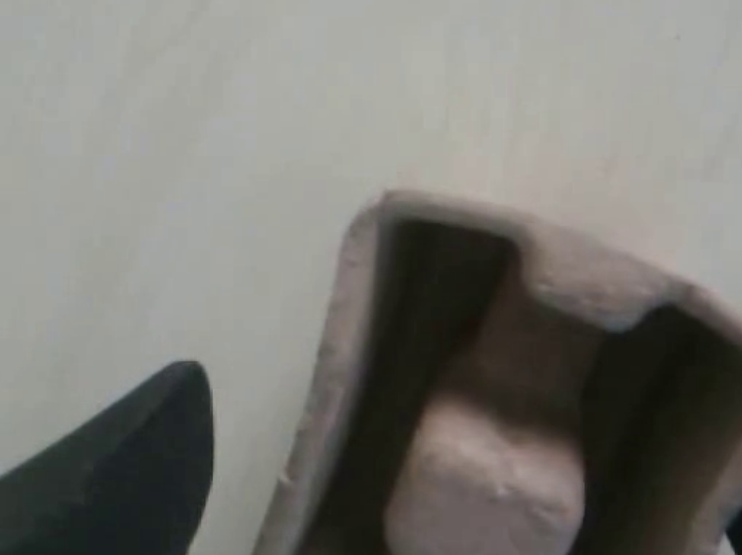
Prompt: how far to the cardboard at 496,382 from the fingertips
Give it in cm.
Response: roughly 0.8 centimetres

